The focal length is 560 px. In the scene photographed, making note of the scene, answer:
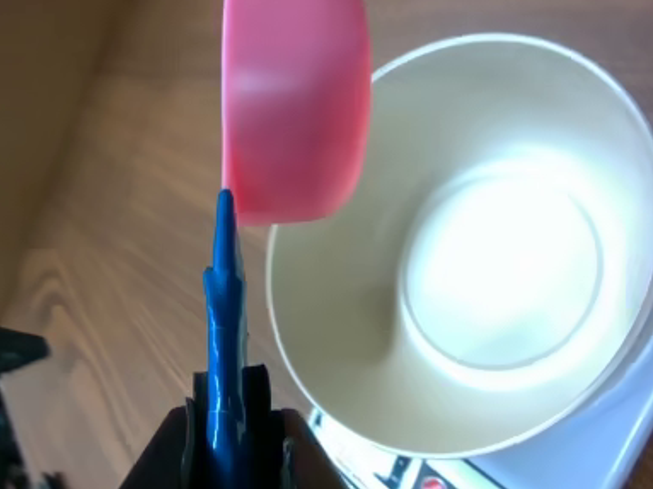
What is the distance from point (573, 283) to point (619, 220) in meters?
0.031

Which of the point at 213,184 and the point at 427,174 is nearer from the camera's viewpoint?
the point at 427,174

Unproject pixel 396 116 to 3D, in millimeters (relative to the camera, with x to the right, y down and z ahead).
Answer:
(32, -62, 273)

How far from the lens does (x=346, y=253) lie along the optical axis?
30.1 centimetres

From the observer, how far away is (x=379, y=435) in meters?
0.222

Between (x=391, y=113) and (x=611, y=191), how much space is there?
0.097 meters

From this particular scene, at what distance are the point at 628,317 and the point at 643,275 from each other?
16 millimetres

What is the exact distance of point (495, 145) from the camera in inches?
10.64

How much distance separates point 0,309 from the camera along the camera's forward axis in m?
0.869

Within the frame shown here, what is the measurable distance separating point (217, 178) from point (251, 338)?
16.6 cm

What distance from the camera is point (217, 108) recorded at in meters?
0.543

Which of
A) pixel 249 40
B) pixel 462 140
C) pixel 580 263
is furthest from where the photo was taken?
pixel 462 140

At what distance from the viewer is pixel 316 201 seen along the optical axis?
0.456 ft

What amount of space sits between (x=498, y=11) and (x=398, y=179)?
0.138 meters

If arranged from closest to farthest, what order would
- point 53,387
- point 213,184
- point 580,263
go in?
1. point 580,263
2. point 213,184
3. point 53,387

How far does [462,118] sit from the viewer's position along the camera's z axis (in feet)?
0.880

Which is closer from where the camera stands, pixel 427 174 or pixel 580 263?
pixel 580 263

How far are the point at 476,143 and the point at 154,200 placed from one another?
408 millimetres

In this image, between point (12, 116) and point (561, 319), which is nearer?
point (561, 319)

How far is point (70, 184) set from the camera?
2.550 feet

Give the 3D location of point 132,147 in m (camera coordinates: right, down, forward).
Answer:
(-0.242, -0.121, 0.660)

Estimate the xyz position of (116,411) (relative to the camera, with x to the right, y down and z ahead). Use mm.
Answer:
(-214, 171, 542)

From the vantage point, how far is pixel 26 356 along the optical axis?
26.7 cm
